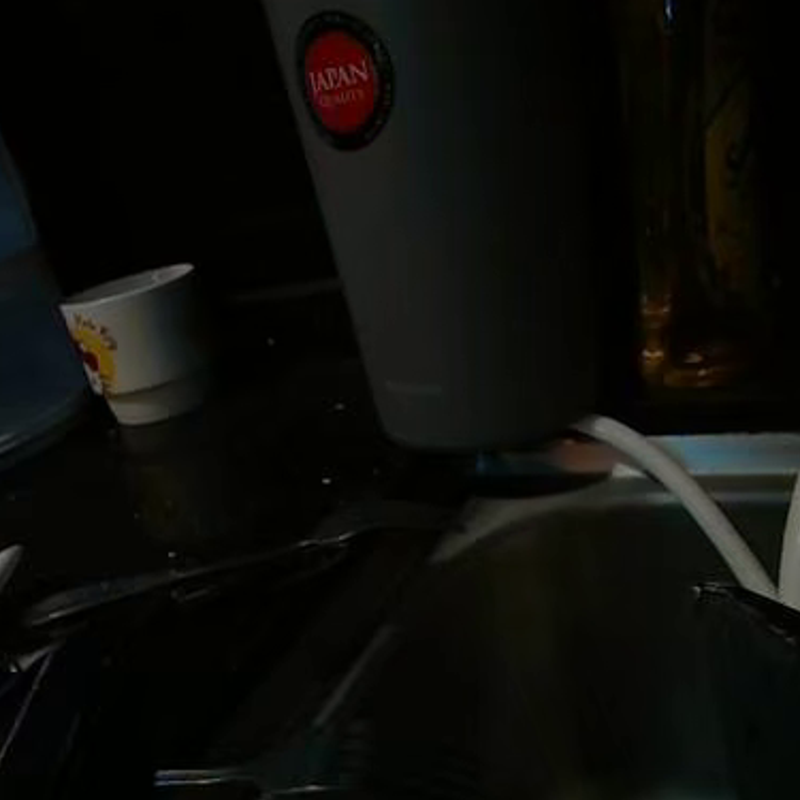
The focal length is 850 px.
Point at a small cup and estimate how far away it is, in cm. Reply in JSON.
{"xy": [133, 325], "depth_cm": 49.4}
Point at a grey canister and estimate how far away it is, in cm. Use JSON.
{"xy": [451, 107], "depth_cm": 30.8}
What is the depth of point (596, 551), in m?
0.370
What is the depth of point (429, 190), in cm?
32.3
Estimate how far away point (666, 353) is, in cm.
37.9
